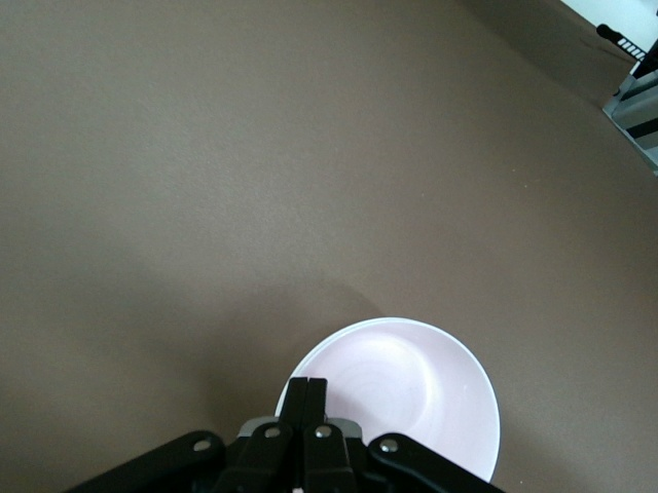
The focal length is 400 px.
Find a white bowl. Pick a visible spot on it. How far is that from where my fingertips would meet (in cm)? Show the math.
Where the fingertips would meet: pixel (307, 401), depth ≈ 16.4 cm
White bowl: pixel (401, 375), depth ≈ 24.4 cm
Forward = object depth - fingertip depth = 24.4 - 16.4 = 8.0 cm
Right of the fingertips ≈ 5.3 cm
Down from the fingertips ≈ 1.4 cm
Distance = √(forward² + right² + down²) = √(8.0² + 5.3² + 1.4²) = 9.7 cm
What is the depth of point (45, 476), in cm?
21.5
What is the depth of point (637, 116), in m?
0.276
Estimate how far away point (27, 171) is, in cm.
22.0
